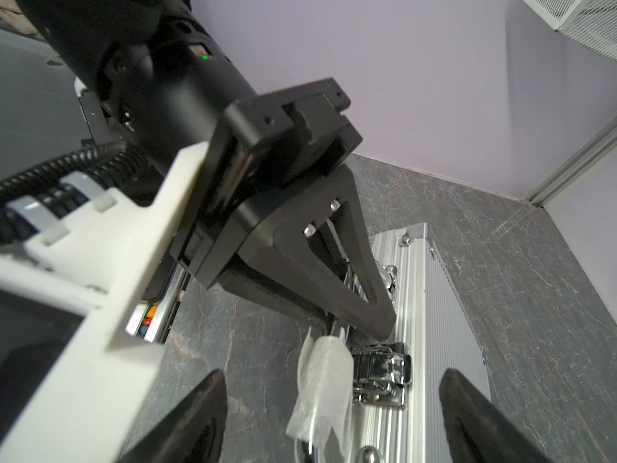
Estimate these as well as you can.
Q: Distance from the jaw tips to the chrome latch near (381, 362) along the approach axis? Reply in plain English.
A: About 2.4 cm, forward only.
Q: Sideways move to line up with the chrome latch near (381, 362), please. Reply in plain English.
A: Estimate: 2.2 cm to the right.
